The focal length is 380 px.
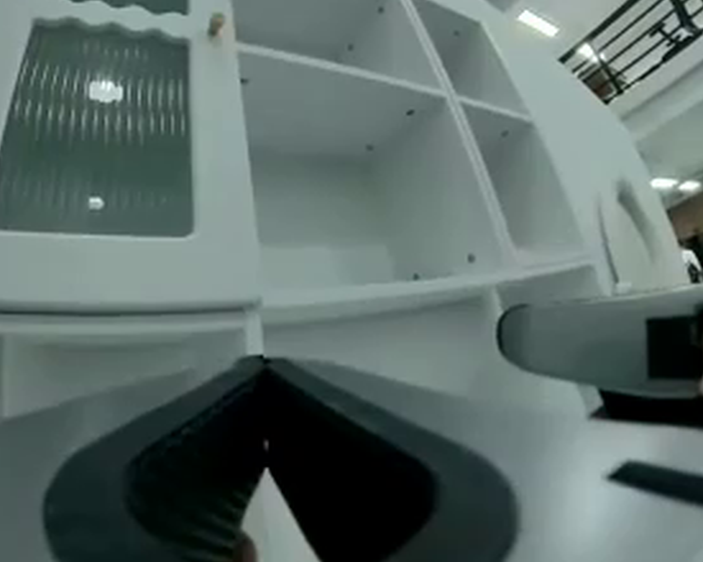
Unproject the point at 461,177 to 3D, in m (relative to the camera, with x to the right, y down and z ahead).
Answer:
(0.180, -0.158, 0.609)

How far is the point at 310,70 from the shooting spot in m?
0.466

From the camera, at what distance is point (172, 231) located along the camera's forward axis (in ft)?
0.988

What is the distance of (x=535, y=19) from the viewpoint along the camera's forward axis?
16.437 feet

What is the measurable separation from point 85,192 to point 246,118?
339 millimetres

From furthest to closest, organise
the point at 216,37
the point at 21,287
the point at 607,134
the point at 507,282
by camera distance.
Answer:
the point at 607,134, the point at 507,282, the point at 216,37, the point at 21,287

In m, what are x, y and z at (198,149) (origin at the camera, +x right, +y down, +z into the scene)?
(-0.142, -0.119, 0.324)

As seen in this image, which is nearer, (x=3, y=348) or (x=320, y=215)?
(x=3, y=348)

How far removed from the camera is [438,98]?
609 millimetres

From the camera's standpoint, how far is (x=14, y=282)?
0.731 feet

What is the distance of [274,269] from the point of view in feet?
2.060

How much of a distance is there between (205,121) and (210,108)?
18 millimetres

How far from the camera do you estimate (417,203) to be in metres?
0.696

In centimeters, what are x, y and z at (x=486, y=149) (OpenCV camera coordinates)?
(31.3, -27.9, 83.6)

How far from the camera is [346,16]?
0.721 meters

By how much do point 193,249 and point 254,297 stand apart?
67 mm

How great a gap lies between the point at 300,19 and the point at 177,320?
28.28 inches

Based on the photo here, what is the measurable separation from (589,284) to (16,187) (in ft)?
2.929

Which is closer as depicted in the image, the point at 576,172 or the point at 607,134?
the point at 576,172

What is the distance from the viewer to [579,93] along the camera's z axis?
1.775m

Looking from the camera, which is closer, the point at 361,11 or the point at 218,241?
the point at 218,241

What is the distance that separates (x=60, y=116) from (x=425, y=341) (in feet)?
2.327

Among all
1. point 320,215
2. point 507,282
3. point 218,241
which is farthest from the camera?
point 320,215
